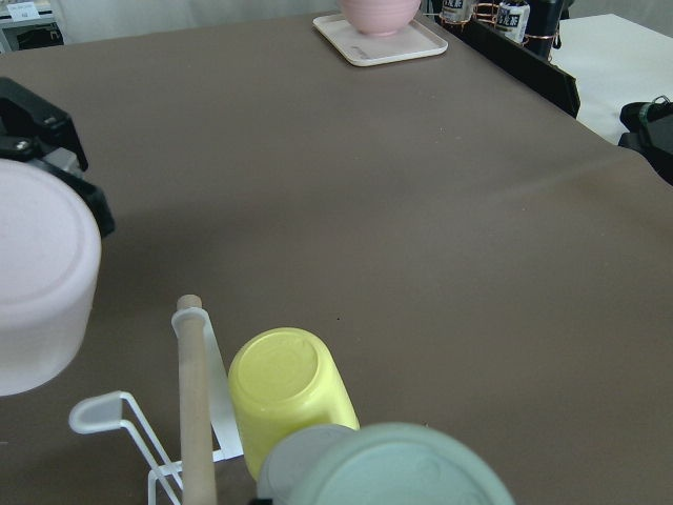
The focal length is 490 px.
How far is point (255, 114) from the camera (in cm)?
83.0
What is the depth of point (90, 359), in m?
0.463
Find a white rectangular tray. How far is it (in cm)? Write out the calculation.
Location: (414, 41)
Opposite edges: (326, 38), (446, 48)
Size in pixels = √((446 - 326)² + (48 - 38)²) = 120 px
Physical size ≈ 26.3 cm
Depth = focal length × physical size / size in pixels = 490 × 26.3 / 120 = 107.4 cm
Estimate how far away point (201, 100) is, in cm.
87.6
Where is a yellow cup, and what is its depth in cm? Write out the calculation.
Location: (286, 384)
Opposite edges: (236, 417), (336, 367)
Size in pixels = √((336 - 236)² + (417 - 367)²) = 112 px
Physical size ≈ 5.8 cm
Depth = focal length × physical size / size in pixels = 490 × 5.8 / 112 = 25.4 cm
